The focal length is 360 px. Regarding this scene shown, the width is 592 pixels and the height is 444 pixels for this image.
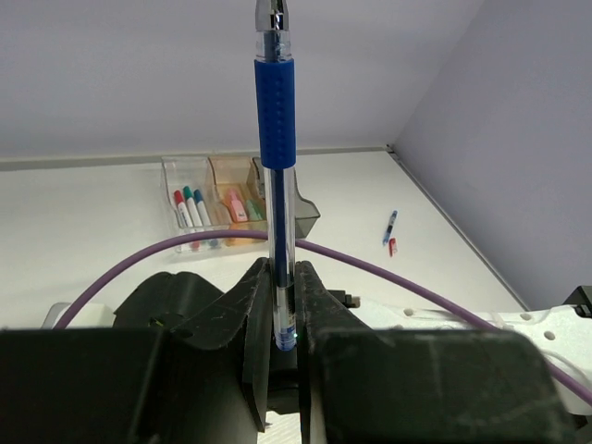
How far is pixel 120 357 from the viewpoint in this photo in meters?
0.033

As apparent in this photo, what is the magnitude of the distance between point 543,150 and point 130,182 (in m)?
0.809

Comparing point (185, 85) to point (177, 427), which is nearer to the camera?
point (177, 427)

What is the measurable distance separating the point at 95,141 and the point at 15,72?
0.499ft

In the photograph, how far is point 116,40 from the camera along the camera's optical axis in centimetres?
52.8

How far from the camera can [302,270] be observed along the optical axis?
0.411 feet

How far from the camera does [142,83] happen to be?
59.6 centimetres

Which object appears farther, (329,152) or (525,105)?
(329,152)

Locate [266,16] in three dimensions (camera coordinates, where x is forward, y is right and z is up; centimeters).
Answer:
(8.3, -0.7, 4.9)

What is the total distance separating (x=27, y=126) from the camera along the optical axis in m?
0.565

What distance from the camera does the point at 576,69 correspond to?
0.674 metres

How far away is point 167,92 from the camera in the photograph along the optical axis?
628 millimetres

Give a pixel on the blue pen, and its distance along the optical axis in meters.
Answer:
[276,102], 0.093 meters

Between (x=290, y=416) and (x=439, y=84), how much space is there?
2.754 feet

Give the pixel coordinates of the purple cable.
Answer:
[135, 258]

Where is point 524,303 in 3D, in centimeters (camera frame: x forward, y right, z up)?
(81.0, 51.1, -17.3)

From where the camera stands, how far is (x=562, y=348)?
243 mm

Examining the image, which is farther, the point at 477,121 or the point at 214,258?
the point at 477,121

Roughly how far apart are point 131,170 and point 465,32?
0.797m
